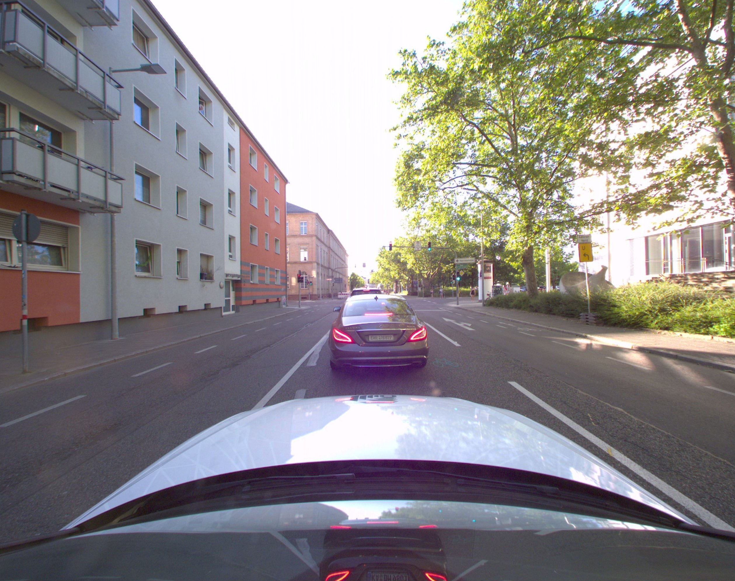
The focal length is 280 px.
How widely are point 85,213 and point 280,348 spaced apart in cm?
712

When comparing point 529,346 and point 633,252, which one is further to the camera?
point 633,252

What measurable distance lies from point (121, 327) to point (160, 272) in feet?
8.33

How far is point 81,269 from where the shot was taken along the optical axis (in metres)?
8.32

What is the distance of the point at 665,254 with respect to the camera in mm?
21131

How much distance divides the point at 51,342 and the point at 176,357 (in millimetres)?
3895

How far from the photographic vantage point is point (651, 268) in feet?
73.6

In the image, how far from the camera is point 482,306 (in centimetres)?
2167

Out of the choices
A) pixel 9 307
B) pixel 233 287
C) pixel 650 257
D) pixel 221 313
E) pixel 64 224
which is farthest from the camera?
pixel 650 257

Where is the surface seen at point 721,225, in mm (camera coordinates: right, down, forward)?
(9330, -1704, 7395)

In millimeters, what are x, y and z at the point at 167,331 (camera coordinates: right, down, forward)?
(-7643, 1550, 10852)

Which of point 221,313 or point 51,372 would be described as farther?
point 221,313

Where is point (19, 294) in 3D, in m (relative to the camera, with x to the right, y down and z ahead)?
(-8.39, 0.10, 6.86)

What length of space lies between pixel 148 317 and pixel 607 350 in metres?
15.0

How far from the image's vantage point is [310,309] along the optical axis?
2481cm

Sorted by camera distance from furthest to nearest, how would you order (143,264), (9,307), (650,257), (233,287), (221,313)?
(650,257) → (233,287) → (221,313) → (143,264) → (9,307)

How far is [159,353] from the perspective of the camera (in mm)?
7750

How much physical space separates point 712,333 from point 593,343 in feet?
9.29

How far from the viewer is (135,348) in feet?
26.3

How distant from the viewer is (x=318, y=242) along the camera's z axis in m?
47.1

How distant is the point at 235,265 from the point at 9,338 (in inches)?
441

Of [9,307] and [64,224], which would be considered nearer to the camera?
[9,307]

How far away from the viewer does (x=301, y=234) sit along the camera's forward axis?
44829mm
